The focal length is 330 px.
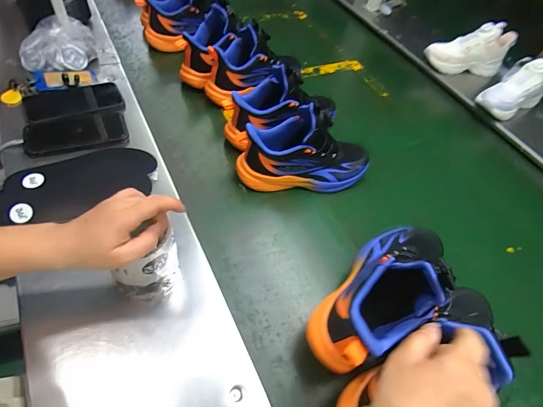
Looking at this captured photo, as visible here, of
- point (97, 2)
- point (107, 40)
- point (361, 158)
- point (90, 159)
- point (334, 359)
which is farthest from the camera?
point (97, 2)

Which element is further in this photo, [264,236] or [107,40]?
[107,40]

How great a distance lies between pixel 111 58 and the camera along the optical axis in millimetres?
752

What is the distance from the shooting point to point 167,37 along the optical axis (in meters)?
0.82

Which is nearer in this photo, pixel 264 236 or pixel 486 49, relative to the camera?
pixel 264 236

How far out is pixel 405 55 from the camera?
1.02 metres

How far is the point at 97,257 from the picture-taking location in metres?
0.31

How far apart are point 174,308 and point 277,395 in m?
0.25

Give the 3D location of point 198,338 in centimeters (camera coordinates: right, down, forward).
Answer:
(-13.2, 24.4, 59.4)

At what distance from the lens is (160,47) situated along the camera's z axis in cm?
82.8

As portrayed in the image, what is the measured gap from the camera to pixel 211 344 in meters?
0.59

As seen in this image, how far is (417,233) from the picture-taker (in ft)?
1.60

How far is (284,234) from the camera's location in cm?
56.3

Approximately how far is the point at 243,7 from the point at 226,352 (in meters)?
1.16

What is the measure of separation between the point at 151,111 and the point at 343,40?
29.51 inches

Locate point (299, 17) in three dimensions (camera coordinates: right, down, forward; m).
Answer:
(0.094, -0.617, 1.085)

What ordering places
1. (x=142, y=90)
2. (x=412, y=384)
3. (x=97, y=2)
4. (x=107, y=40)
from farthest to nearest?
1. (x=97, y=2)
2. (x=107, y=40)
3. (x=142, y=90)
4. (x=412, y=384)

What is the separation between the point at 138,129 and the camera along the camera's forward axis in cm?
62.9

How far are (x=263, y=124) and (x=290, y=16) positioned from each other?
0.66 meters

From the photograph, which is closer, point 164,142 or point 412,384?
point 412,384

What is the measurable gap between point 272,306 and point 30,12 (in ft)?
3.06

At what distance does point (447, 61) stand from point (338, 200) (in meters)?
0.62

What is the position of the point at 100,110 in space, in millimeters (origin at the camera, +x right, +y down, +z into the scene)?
(-331, -180, 635)
